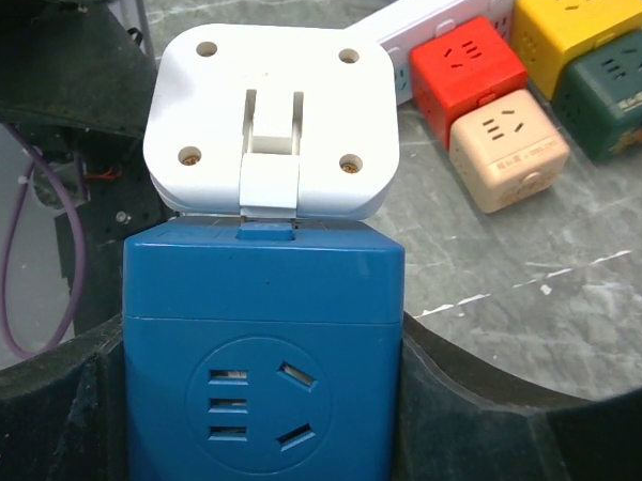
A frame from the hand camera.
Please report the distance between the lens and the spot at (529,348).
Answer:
It's about 13.1 in away.
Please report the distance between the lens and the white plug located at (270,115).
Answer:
It's about 4.6 in away.
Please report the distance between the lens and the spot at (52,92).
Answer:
It's about 7.0 in away.
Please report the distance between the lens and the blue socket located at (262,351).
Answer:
It's about 3.6 in away.
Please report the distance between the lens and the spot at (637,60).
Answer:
It's about 12.3 in away.
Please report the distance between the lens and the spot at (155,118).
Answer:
It's about 4.6 in away.
